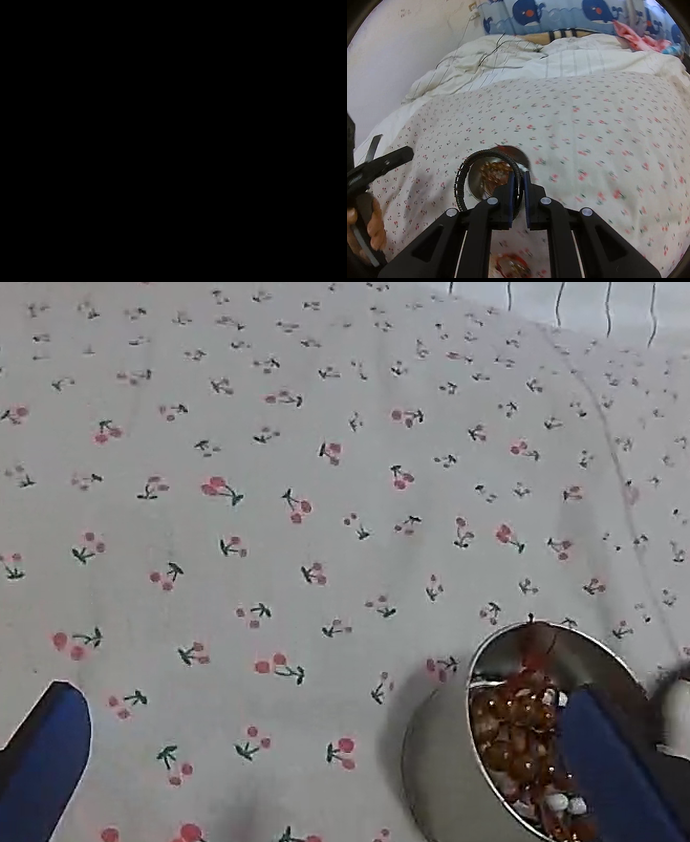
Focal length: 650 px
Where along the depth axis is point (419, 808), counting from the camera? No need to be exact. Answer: 23 cm.
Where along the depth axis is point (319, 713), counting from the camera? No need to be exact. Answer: 24 cm.
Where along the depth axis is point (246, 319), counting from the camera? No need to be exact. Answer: 37 cm.
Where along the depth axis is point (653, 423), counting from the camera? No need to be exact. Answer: 43 cm.
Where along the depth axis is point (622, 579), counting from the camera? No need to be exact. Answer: 34 cm.
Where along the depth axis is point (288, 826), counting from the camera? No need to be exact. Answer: 21 cm.
